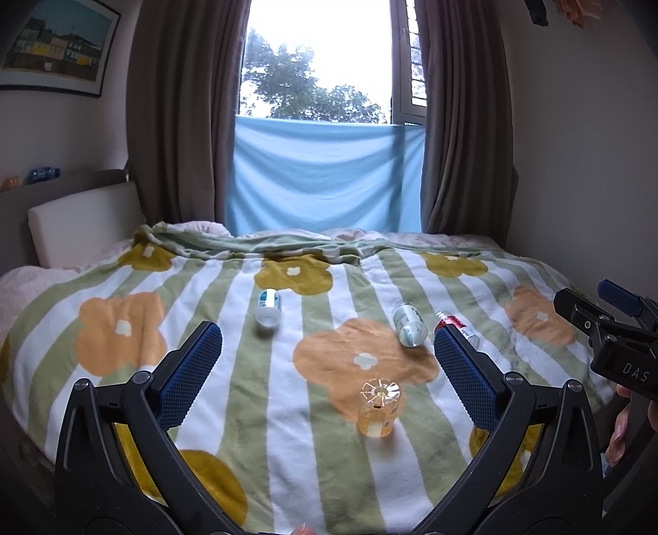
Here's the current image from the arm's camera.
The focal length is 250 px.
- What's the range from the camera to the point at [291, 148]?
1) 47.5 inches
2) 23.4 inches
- 1
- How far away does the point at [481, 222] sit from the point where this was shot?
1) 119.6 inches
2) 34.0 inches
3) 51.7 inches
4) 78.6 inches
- 3
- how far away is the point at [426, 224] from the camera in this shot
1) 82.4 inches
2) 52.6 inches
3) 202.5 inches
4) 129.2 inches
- 2
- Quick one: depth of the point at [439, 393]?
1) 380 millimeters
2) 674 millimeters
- 1
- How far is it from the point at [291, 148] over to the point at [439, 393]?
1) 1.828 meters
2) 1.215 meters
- 2
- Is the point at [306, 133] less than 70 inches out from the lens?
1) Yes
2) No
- 1
